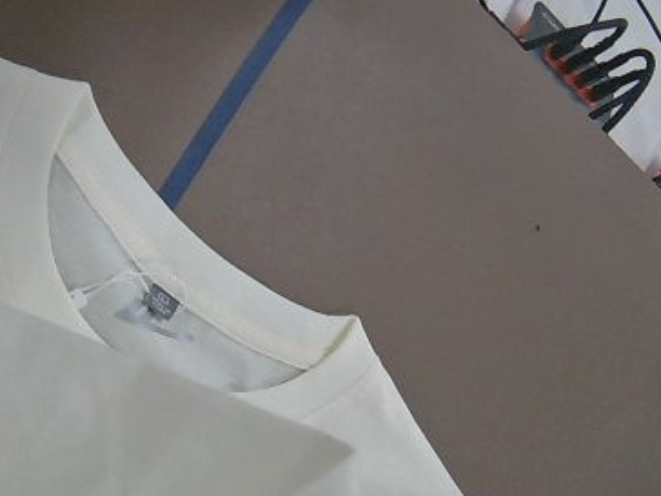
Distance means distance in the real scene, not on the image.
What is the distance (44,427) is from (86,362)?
0.083 ft

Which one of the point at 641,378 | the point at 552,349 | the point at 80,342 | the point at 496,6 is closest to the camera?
the point at 80,342

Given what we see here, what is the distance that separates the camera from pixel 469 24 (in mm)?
463

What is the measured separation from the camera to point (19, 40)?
0.34 metres

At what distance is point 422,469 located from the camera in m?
0.43

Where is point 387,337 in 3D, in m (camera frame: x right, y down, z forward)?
(0.029, 0.045, 0.427)

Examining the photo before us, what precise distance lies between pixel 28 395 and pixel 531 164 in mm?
312

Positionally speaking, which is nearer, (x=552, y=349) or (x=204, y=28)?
(x=204, y=28)

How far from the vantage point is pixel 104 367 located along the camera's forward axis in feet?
0.93

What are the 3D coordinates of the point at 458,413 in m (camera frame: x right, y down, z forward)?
(0.068, 0.088, 0.448)

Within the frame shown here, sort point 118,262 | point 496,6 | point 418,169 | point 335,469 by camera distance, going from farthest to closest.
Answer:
point 496,6 → point 418,169 → point 118,262 → point 335,469

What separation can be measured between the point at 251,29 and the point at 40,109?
0.11 meters

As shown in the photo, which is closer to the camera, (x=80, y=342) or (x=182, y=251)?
(x=80, y=342)

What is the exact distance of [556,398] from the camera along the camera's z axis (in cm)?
48.4

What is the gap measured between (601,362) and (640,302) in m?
0.05

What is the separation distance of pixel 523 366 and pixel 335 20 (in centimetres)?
21.2

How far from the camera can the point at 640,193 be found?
526 millimetres

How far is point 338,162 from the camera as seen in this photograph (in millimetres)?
416

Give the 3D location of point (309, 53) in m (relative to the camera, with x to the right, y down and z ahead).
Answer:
(-0.010, -0.094, 0.411)

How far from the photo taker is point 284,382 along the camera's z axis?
395 millimetres

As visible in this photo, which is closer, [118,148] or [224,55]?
[118,148]

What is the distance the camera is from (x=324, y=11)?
0.42 m

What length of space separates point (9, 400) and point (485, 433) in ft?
0.88
